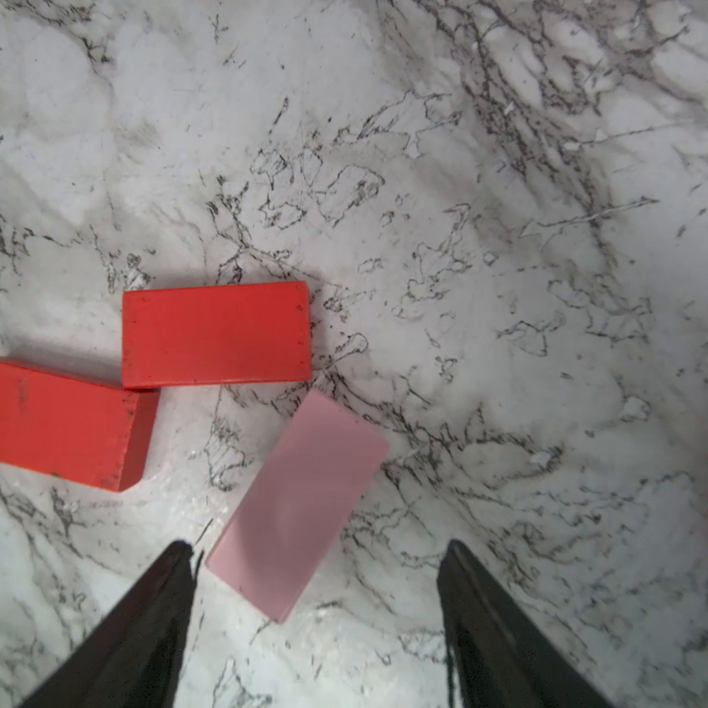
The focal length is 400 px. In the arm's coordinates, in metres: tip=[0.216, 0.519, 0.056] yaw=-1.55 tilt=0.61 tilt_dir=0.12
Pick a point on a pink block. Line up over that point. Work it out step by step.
Pink block: pixel (315, 478)
Going straight down, the gripper lands at: (329, 541)
Gap right in the image: about -0.004 m
Gap up in the image: about 0.017 m
Image right, in the arm's axes = (cos(yaw), sin(yaw)) = (cos(-1.55), sin(-1.55)) = (0.021, -1.000)
Image up, in the arm's axes = (-sin(yaw), cos(yaw)) = (1.000, 0.021)
Move = gap right * image right + gap up * image up = -0.004 * (0.021, -1.000) + 0.017 * (1.000, 0.021) = (0.017, 0.004) m
Target = tip + move = (0.216, 0.519) + (0.017, 0.004) = (0.233, 0.523) m
Length of the move = sqrt(0.017^2 + 0.004^2) = 0.017 m
Lined up before moving (within 0.02 m)? 0.017 < 0.02, so yes
